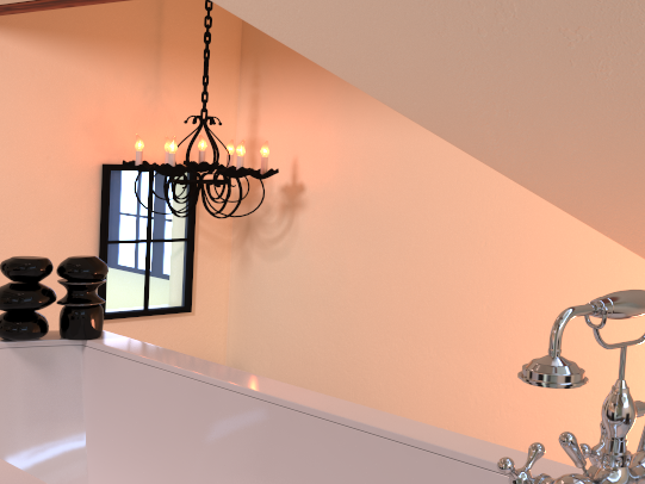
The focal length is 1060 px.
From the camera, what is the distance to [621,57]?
1.91m

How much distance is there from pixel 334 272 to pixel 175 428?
194 centimetres

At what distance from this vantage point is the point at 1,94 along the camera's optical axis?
399cm

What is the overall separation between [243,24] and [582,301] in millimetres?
2096

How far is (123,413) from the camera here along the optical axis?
2543mm

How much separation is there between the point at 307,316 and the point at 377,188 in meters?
0.67

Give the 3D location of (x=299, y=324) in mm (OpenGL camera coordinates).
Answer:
(-92, -346, -4439)

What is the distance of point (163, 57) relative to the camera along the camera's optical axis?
443cm

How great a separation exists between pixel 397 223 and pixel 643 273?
1067 mm

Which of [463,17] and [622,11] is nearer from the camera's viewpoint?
[622,11]

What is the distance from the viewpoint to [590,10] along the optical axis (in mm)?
1889

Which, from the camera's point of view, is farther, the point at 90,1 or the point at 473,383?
the point at 473,383

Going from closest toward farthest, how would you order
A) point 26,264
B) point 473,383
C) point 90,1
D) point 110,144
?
point 26,264 → point 90,1 → point 473,383 → point 110,144

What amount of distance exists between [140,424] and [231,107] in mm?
2416

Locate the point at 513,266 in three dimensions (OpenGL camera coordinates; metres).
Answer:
(0.65, -0.08, -3.59)

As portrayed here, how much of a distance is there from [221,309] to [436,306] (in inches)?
49.8

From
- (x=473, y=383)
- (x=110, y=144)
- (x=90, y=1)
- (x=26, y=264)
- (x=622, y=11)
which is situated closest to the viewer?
(x=622, y=11)

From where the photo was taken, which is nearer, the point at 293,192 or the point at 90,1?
the point at 90,1

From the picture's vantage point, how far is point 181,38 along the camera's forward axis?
177 inches

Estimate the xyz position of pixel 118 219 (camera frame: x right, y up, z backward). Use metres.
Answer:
(-0.82, 0.09, -4.36)

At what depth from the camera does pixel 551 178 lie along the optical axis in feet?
7.42

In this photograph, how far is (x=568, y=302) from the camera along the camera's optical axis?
3.43m

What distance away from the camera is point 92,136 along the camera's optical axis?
13.9ft
